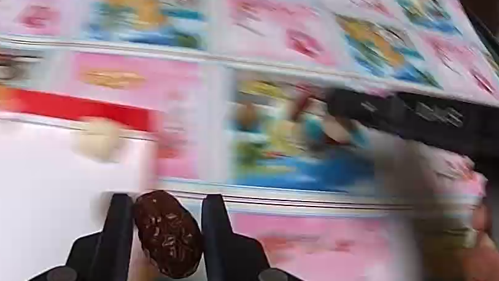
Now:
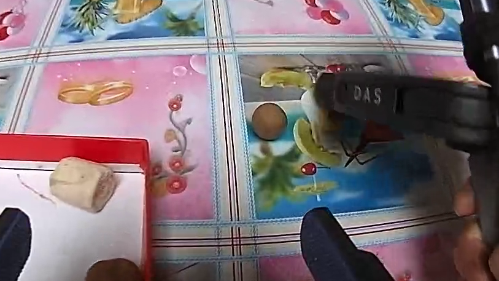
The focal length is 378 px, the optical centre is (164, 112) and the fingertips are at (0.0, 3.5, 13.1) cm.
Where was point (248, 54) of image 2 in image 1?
[237, 68]
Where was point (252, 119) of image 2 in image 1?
[234, 115]
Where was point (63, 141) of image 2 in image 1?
[91, 106]
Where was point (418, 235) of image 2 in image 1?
[361, 216]
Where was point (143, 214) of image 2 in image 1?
[148, 165]
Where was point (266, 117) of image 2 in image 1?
[245, 115]
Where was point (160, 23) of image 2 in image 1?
[168, 35]
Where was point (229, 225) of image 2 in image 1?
[211, 185]
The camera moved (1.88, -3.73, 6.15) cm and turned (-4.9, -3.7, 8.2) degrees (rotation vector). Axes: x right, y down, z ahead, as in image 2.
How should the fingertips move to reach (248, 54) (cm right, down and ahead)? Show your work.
Match in image 1: (237, 68)
Lens distortion: small
Without the rotation = (237, 68) rotated by (4.9, 3.7, -8.2) degrees = (254, 22)
Shift in y = 22 - 54 = -32 px
Pixels from centre = 22 - 112 = -90 px
Depth = (focal length * move down - pixels from centre * move ahead) / shift = (378 * (-3.73) - (-90) * 6.15) / (-32) = (-1409.94 - (-553.5)) / (-32) = -856.44 / (-32) = 26.8 cm
Right of the camera ≈ 6.1 cm
Down from the camera ≈ -4.2 cm
From the fingertips = (right, down, depth) - fingertips = (6.1, -4.2, 26.8) - (0.0, 3.5, 13.1) = (6.1, -7.7, 13.7) cm
Between the fingers? no
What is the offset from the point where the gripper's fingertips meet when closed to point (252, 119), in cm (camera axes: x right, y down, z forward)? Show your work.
Match in image 1: (234, 115)
Lens distortion: small
Without the rotation = (234, 115) rotated by (4.9, 3.7, -8.2) degrees = (257, 71)
Shift in y = 71 - 119 = -48 px
Pixels from centre = 71 - 112 = -41 px
Depth = (focal length * move down - pixels from centre * move ahead) / shift = (378 * (-3.73) - (-41) * 6.15) / (-48) = (-1409.94 - (-252.15)) / (-48) = -1157.79 / (-48) = 24.1 cm
Right of the camera = (x - centre x) * depth / focal length = (252 - 164) * 24.1 / 378 = 5.6 cm
Down from the camera = (y - centre y) * depth / focal length = (119 - 112) * 24.1 / 378 = 0.4 cm
From the fingertips = (right, down, depth) - fingertips = (5.6, 0.4, 24.1) - (0.0, 3.5, 13.1) = (5.6, -3.1, 11.0) cm
Between the fingers? no
